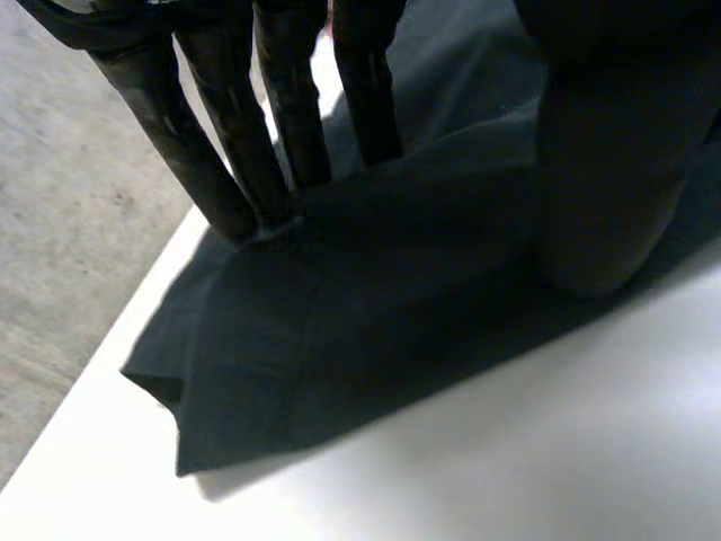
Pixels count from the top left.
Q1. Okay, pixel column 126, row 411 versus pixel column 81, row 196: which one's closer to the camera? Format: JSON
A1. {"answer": "pixel column 126, row 411"}

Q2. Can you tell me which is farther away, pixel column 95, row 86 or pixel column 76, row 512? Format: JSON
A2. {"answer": "pixel column 95, row 86"}

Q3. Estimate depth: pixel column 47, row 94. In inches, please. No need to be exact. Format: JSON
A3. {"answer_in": 20}

